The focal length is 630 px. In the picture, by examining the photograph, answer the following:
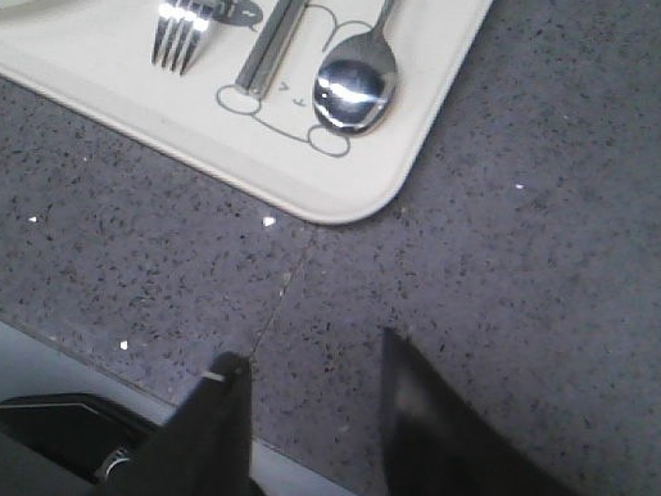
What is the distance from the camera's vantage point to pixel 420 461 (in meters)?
0.088

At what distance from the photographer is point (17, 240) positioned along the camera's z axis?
0.885 ft

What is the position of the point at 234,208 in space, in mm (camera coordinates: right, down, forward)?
(-43, -17, 278)

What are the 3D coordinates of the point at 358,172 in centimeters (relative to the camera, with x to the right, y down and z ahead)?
(1.3, -3.4, 28.4)

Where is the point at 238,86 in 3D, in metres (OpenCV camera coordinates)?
(-0.043, -0.074, 0.288)

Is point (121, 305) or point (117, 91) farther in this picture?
point (117, 91)

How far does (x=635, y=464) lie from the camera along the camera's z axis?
0.257m

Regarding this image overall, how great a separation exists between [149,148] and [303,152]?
7.0 cm

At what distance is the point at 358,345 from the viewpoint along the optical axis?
26.4cm

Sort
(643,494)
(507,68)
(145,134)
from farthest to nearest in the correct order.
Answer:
(507,68) → (145,134) → (643,494)

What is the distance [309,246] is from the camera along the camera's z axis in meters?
0.275

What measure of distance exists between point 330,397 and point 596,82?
0.192m

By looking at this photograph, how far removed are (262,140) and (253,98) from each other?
0.073 feet

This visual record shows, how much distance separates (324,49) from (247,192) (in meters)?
0.083

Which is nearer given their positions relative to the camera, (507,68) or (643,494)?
(643,494)

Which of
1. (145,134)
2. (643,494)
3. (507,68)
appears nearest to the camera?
(643,494)

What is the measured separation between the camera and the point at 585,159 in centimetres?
29.2

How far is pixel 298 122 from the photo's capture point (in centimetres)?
29.0

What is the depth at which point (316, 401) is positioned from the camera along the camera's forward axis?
0.845 feet

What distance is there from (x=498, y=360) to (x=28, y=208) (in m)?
0.211

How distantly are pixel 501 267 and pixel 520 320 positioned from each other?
23 mm

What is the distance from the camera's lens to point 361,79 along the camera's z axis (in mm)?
285
